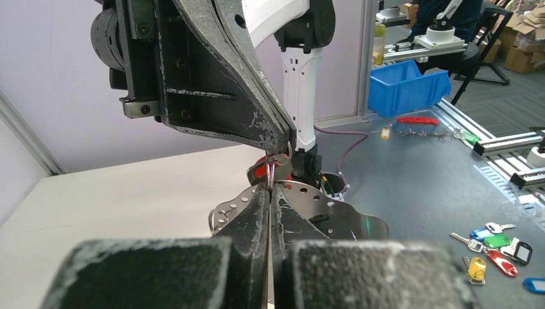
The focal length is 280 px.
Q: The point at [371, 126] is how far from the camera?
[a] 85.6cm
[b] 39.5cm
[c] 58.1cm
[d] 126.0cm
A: a
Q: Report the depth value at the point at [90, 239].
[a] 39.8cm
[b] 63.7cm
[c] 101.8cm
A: b
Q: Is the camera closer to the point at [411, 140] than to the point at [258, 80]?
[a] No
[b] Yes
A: a
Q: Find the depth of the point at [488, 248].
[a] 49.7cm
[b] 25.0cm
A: a
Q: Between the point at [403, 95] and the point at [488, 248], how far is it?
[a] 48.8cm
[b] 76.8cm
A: a
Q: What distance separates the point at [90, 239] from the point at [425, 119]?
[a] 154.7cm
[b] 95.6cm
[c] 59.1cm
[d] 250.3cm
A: b
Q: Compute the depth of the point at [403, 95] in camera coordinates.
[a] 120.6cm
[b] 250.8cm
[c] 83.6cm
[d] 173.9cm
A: c
